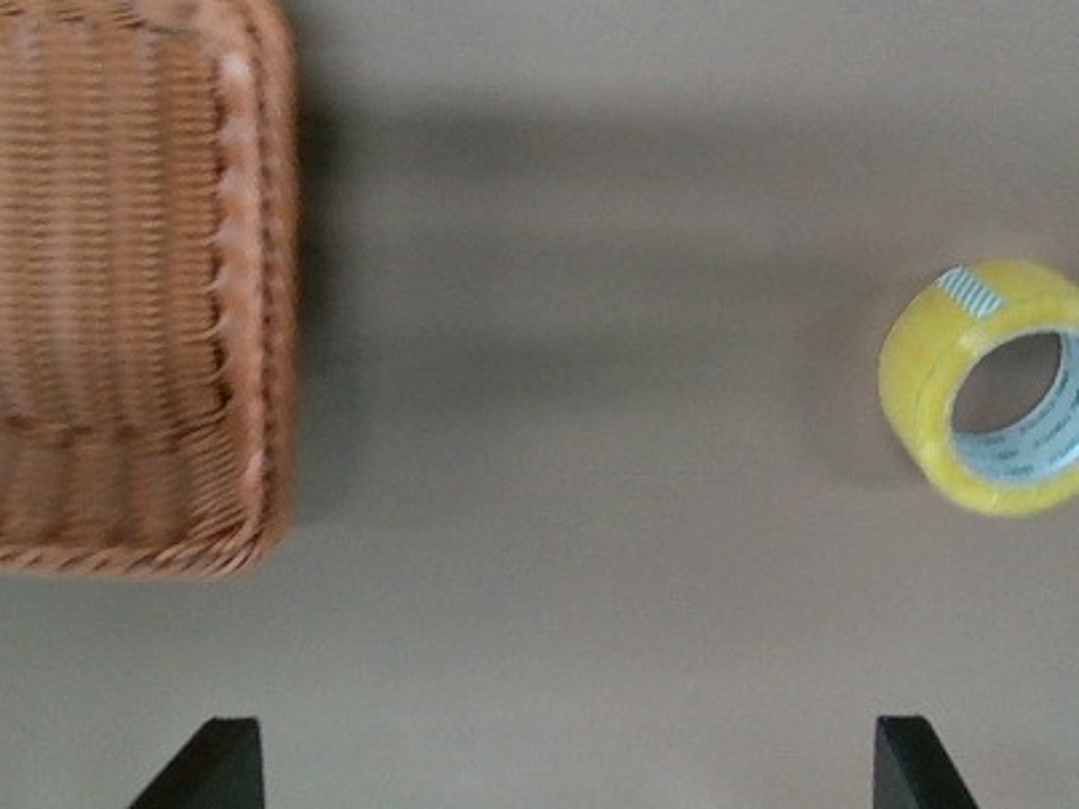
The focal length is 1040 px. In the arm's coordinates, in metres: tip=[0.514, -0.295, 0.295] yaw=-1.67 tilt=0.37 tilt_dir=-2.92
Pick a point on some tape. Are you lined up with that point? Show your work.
Tape: at (1016, 385)
Spot straight below the gripper: (521, 196)
Gap right in the picture ≈ 0.233 m
Gap up in the picture ≈ -0.108 m
Picture right, in the arm's axes = (cos(yaw), sin(yaw)) = (cos(-1.67), sin(-1.67)) = (-0.099, -0.995)
Picture up, in the arm's axes = (-sin(yaw), cos(yaw)) = (0.995, -0.099)
Move = gap right × picture right + gap up × picture up = 0.233 × (-0.099, -0.995) + (-0.108) × (0.995, -0.099) = (-0.131, -0.221) m
New position = tip + move = (0.514, -0.295) + (-0.131, -0.221) = (0.383, -0.516) m
Distance to move = √((-0.131)² + (-0.221)²) = 0.257 m
Lined up (within 0.02 m)? 0.257 ≥ 0.02, so no
